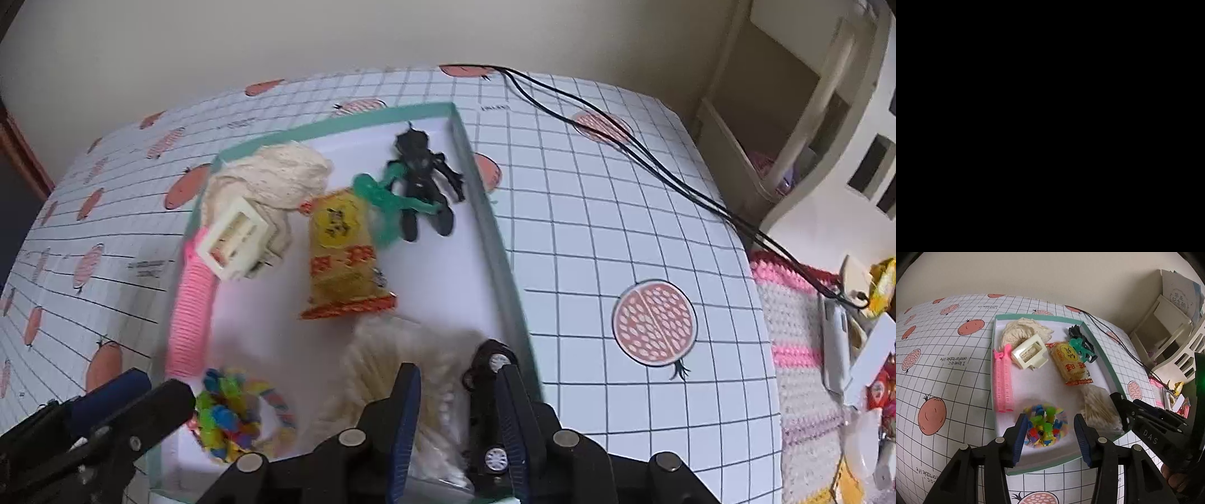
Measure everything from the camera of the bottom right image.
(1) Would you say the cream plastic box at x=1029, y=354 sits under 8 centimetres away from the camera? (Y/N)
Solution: N
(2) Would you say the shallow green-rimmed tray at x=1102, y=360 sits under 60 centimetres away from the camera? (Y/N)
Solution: Y
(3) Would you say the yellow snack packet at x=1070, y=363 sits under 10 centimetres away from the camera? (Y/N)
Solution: N
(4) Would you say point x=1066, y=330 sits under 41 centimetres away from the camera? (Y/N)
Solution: Y
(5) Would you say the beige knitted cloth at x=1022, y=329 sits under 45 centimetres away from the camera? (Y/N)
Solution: Y
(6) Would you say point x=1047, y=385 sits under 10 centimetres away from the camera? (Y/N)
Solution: N
